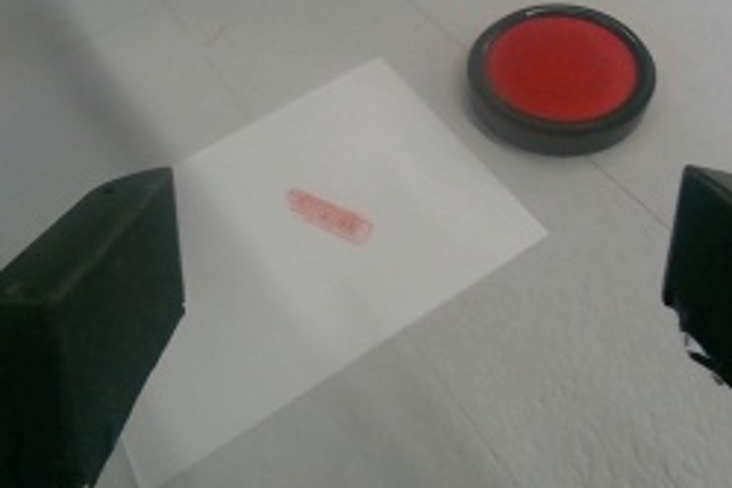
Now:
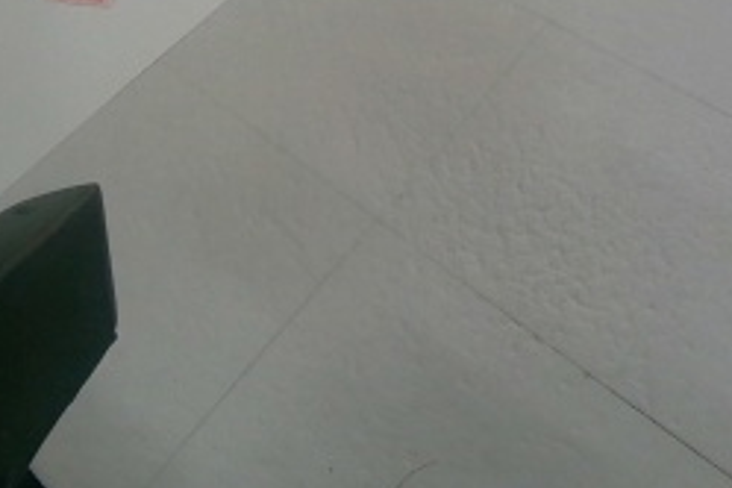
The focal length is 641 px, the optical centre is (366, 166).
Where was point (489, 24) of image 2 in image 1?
out of view
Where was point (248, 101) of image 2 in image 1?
[500, 421]
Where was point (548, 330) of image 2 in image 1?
out of view
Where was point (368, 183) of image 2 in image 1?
out of view
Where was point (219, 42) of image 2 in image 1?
[474, 328]
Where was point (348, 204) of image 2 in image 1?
out of view
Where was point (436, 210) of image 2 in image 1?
out of view
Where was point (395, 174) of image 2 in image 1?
out of view
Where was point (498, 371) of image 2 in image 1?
out of view
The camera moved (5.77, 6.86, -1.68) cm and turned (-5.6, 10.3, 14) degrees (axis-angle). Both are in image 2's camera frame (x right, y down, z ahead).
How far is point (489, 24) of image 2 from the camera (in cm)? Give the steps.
In image 1: out of view, so can't triangulate
Depth by eye ≈ 21.7 cm
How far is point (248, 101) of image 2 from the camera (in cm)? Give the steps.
In image 1: (500, 421)
Lens distortion: small
Corrected for the turn = (500, 421) rotated by (5.6, -10.3, -14) degrees = (428, 322)
Shift in y = 322 − 101 = 221 px
Pixels from centre = 322 − 166 = 156 px
Depth = (focal length × move down − pixels from centre × move ahead) / shift = (641 × 6.86 − 156 × (-1.68)) / 221 = (4397.26 − (-262.08)) / 221 = 4659.34 / 221 = 21.1 cm
